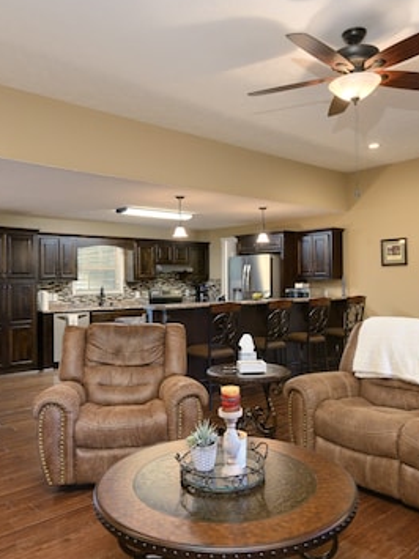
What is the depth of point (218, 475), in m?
2.09
